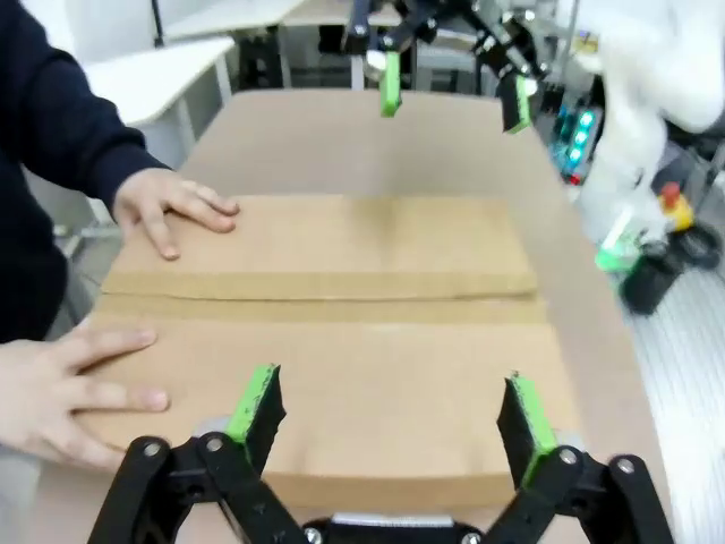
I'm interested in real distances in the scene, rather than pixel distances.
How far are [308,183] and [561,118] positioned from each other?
1.836 m

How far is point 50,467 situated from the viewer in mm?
281

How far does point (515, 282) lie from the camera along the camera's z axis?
29.1 cm

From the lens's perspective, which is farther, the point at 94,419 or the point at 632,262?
the point at 632,262

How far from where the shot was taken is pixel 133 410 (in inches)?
8.89

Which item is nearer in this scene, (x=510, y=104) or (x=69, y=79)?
(x=510, y=104)

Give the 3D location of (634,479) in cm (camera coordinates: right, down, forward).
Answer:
(6.7, 5.0, 7.7)

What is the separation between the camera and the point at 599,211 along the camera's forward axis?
0.621m

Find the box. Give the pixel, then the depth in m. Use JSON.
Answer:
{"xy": [340, 329], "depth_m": 0.273}

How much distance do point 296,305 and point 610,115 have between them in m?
0.576

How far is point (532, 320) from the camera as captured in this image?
0.885ft

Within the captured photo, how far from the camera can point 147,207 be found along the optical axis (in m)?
0.334

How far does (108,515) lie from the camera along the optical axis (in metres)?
0.067

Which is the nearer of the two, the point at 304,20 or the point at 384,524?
the point at 384,524

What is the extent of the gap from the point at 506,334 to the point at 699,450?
43.6cm

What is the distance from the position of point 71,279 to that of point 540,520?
2.348ft

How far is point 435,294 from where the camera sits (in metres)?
0.289

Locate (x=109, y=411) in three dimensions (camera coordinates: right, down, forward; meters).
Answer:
(-0.165, 0.087, 0.222)
